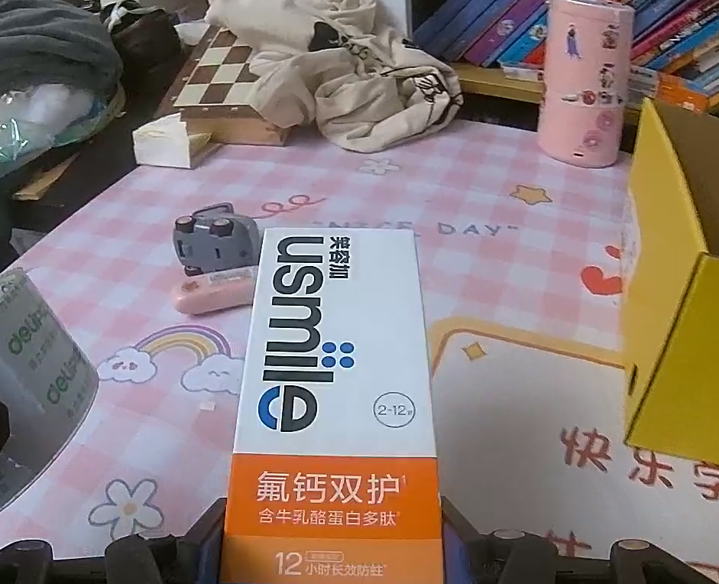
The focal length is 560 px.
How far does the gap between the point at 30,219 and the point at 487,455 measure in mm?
524

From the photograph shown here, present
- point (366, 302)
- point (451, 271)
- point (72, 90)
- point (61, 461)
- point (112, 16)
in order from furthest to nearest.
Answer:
point (112, 16)
point (72, 90)
point (451, 271)
point (61, 461)
point (366, 302)

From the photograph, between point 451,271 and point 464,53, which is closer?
point 451,271

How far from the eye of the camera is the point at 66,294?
1.314ft

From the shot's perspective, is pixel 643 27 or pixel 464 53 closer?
pixel 643 27

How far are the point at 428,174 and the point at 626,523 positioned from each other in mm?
361

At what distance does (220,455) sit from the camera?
27.7 centimetres

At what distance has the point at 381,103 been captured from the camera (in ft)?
1.87

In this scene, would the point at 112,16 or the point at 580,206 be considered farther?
the point at 112,16

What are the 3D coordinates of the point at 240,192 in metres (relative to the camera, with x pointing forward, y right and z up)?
(0.506, -0.106, 0.092)

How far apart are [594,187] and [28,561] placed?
0.53 m

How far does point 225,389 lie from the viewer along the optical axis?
0.31 m

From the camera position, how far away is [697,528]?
0.23 meters

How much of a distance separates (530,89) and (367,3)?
201mm

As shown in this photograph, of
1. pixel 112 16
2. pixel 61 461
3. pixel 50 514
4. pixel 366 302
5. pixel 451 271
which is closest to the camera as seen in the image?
pixel 366 302

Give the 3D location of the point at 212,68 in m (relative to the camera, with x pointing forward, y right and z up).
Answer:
(0.603, -0.162, 0.259)

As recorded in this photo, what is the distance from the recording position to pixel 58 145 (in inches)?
21.94

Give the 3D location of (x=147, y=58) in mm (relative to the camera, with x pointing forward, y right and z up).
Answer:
(611, -245, 287)

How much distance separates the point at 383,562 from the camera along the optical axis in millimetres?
108

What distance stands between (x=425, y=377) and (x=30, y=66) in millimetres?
581

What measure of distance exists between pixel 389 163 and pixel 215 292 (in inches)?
9.68

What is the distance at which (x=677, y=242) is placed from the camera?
0.779ft

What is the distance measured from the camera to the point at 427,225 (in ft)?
1.45
